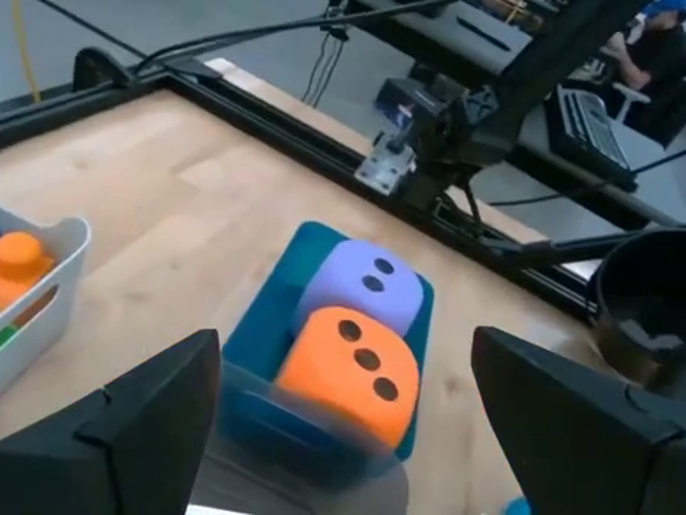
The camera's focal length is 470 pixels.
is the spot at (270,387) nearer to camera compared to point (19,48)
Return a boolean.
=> True
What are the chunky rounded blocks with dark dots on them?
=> Large toy dice
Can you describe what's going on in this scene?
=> A robot gripper with dark fingers reaches over a light wooden table, where two big dice, one orange and one purple, sit on a teal tray-like object. A pale container with colourful items is at the left edge, and a dark round container is at the right. Behind the table's black frame are cables, a keyboard and part of a seated person.
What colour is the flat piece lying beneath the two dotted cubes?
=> Teal
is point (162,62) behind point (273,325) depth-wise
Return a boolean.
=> True
